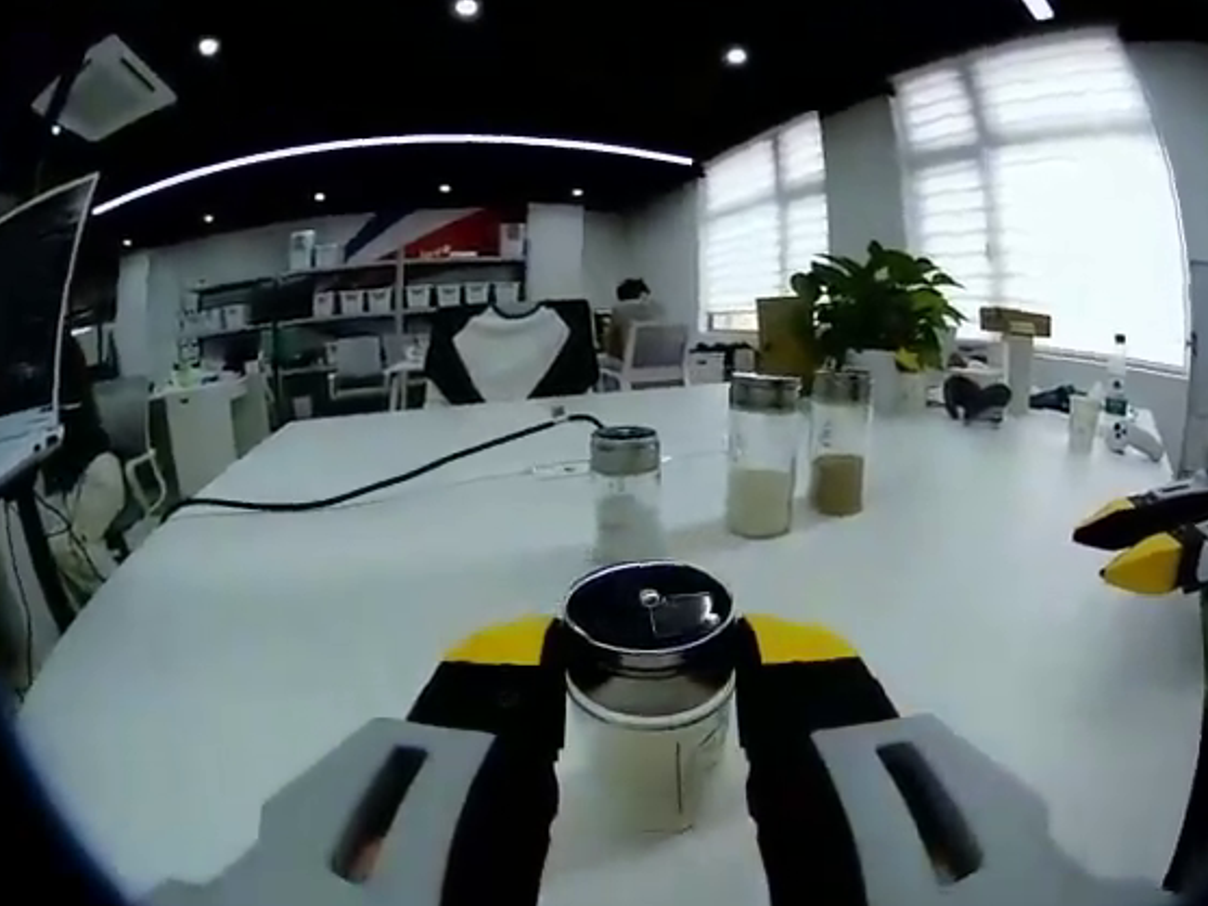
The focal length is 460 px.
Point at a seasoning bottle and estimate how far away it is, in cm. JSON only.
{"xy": [762, 421], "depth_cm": 32.0}
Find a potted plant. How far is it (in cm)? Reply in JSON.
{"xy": [883, 308], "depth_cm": 83.2}
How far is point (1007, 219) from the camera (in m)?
1.672
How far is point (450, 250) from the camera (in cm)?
453.3
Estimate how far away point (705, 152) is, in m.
3.936
